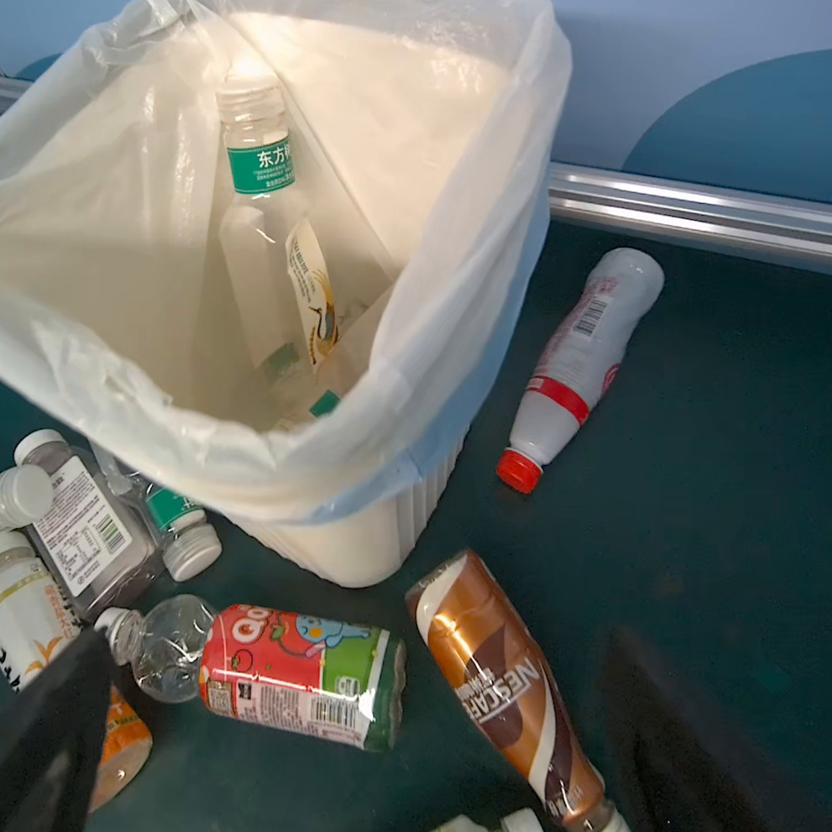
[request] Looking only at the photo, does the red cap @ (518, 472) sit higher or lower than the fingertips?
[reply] higher
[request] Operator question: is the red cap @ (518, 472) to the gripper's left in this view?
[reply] nope
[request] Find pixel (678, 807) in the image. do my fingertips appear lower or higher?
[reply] higher
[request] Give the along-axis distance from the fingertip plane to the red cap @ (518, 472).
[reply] 268 millimeters
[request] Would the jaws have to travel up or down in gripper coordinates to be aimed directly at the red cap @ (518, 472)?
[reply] down
